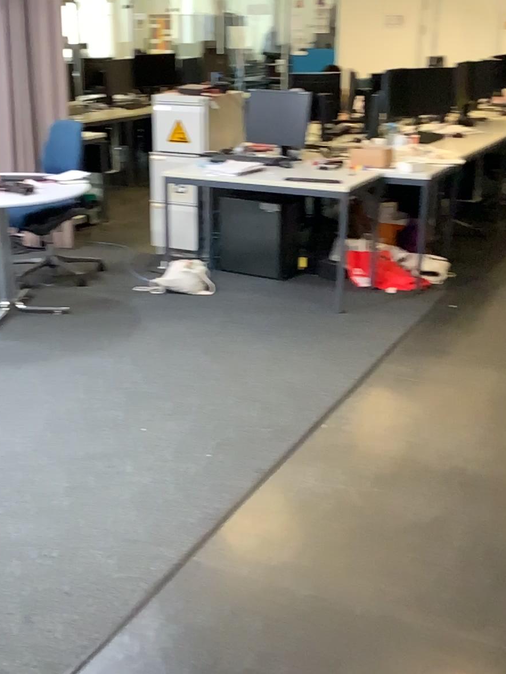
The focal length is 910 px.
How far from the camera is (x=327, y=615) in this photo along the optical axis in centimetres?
255

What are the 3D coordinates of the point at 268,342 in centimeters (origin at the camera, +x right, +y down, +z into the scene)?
(8, 3, 468)

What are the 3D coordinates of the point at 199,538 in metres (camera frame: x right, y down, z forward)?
(-0.17, 0.65, 2.92)

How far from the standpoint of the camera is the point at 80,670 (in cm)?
230

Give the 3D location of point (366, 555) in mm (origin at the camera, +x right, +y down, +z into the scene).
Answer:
(353, 684, 2848)

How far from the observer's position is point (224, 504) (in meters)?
3.13

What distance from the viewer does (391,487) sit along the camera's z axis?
3.26 m

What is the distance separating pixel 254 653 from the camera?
2394mm

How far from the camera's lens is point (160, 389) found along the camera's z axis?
408 cm

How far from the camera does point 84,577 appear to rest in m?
2.70

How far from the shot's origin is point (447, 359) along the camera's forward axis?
446cm

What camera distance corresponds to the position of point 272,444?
11.7 feet
